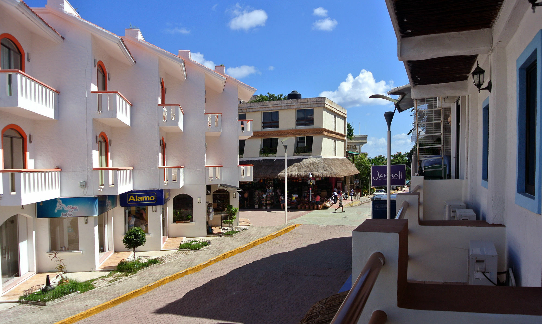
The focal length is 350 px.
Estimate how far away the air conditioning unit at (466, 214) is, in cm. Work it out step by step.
Edge pixels: (455, 214), (475, 214)
Actual span ≈ 32.7 cm
Apparent span = 475 - 455 = 20 px
Distance = focal length × actual span / apparent span = 350 × 32.7 / 20 = 572.3 cm
